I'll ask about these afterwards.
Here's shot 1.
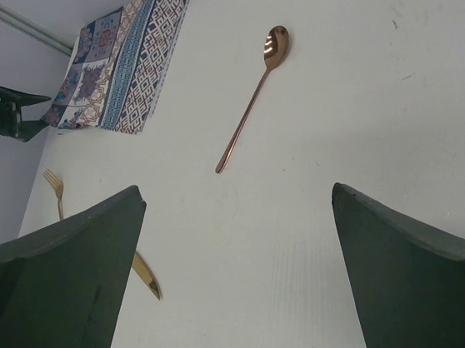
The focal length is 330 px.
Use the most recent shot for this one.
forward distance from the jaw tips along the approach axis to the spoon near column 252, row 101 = 24.5 cm
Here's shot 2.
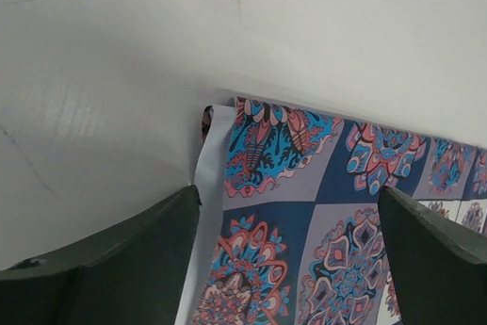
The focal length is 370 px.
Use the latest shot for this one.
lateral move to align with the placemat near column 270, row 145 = left: 0.8 cm
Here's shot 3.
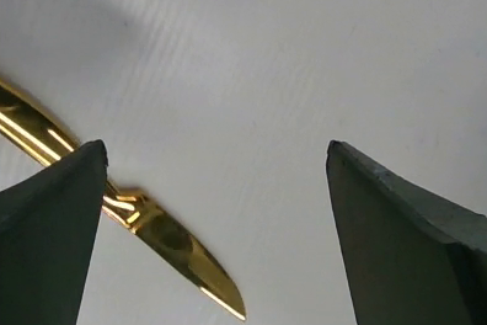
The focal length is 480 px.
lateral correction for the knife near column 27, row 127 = left: 7.6 cm
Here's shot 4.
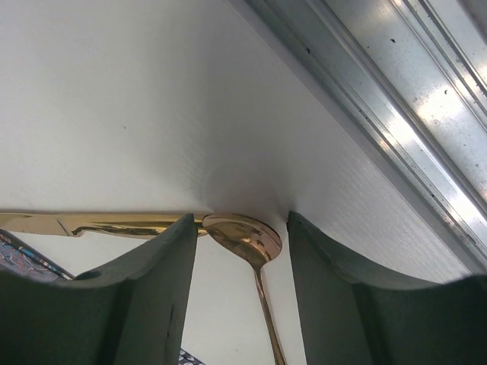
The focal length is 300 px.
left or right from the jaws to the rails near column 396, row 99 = right
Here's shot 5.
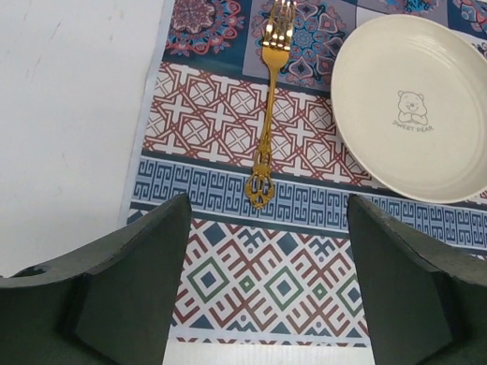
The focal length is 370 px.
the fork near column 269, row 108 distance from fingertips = 20.3 cm
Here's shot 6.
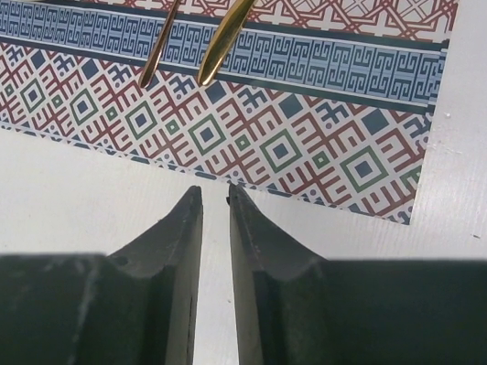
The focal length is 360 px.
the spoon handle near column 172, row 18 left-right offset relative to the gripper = left: 3.8 cm
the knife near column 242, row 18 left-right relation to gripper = right
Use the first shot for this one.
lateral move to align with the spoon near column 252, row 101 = right: 1.7 cm
